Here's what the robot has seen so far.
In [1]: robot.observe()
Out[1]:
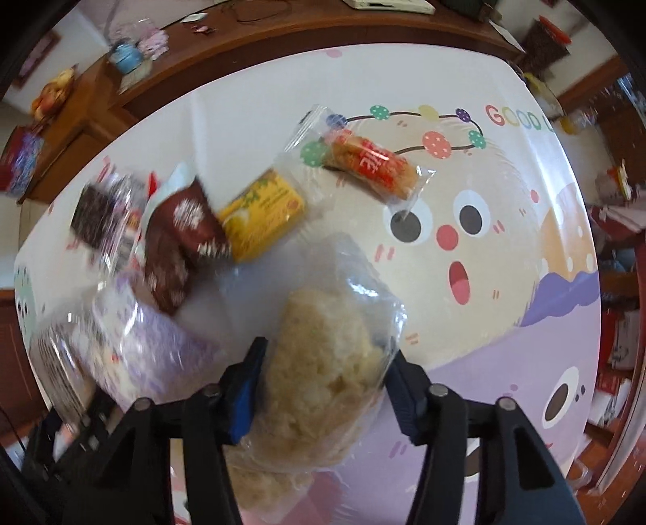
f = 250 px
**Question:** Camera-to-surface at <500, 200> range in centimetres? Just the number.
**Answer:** 12.4

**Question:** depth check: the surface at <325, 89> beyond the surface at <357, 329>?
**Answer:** yes

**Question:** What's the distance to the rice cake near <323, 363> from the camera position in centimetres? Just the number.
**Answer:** 8.5

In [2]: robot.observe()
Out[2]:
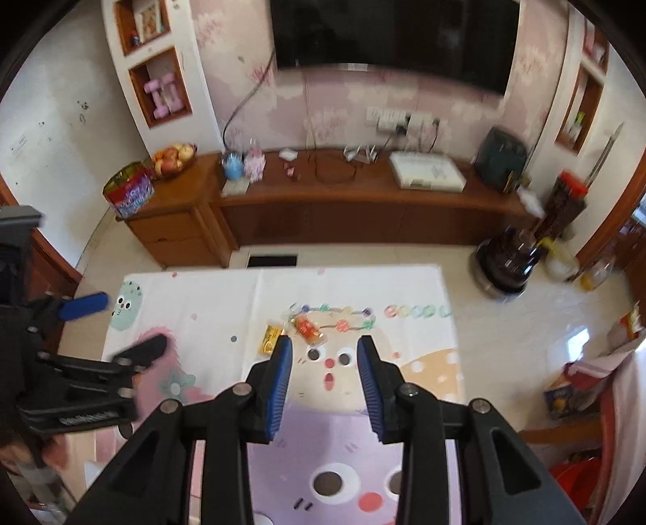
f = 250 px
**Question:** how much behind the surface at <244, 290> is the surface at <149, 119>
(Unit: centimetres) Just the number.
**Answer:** 42.4

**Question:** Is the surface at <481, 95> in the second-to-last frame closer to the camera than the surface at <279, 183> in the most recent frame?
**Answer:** yes

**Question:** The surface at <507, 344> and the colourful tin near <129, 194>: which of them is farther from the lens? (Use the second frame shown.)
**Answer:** surface at <507, 344>

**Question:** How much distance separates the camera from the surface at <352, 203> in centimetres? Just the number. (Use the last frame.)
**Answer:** 101.9

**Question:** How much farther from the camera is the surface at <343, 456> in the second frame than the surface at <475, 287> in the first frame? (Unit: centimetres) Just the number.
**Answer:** 14.1

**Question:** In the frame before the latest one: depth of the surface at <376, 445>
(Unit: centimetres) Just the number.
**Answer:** 12.3

